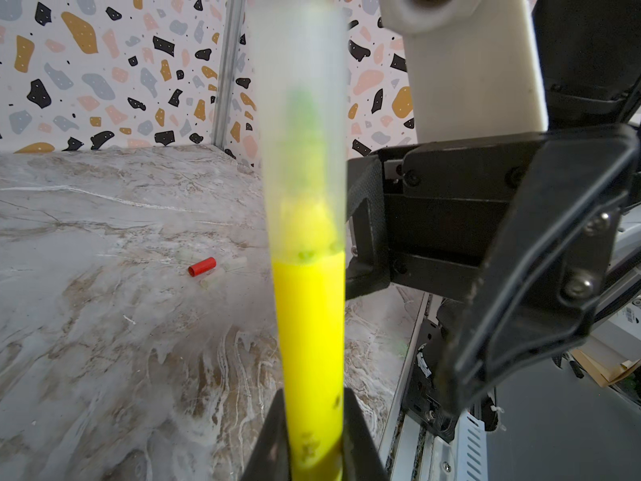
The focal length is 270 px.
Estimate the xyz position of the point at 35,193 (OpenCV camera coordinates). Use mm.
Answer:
(-431, -65, 411)

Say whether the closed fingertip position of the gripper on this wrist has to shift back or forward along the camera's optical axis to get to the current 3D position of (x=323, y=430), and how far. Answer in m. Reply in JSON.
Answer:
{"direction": "back", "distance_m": 0.030}

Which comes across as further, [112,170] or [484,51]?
[112,170]

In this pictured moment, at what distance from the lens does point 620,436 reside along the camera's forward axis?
46.1 centimetres

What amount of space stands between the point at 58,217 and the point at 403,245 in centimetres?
48.7

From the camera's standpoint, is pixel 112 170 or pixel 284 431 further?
pixel 112 170

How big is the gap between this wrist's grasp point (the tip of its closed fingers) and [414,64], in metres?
0.133

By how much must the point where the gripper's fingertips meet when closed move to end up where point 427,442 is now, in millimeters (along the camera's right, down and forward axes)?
(133, 178, 232)

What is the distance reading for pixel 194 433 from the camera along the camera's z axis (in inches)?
9.73

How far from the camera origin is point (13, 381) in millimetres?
231

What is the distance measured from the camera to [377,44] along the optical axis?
1.999 feet

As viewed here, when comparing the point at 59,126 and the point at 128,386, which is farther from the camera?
the point at 59,126

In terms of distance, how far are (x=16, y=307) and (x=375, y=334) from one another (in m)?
0.445

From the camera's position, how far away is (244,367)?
315 mm

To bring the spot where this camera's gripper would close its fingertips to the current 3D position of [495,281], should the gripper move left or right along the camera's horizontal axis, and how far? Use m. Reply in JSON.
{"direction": "right", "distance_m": 0.044}

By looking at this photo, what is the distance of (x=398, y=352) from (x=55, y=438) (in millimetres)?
400

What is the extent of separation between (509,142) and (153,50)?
0.768 m

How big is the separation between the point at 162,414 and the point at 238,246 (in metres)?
0.277

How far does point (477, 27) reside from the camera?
0.318 ft

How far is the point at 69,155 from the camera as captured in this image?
1.701ft

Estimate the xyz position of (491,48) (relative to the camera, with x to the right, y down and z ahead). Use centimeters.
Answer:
(6.0, -6.2, 9.8)

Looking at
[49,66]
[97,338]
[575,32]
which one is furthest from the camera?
[49,66]

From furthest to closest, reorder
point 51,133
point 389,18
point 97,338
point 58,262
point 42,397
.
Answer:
point 51,133 > point 58,262 > point 97,338 > point 42,397 > point 389,18

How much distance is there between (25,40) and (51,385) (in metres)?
0.533

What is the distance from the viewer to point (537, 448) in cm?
37.6

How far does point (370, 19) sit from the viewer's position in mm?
603

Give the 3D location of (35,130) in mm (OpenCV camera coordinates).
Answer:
(-526, -189, 509)
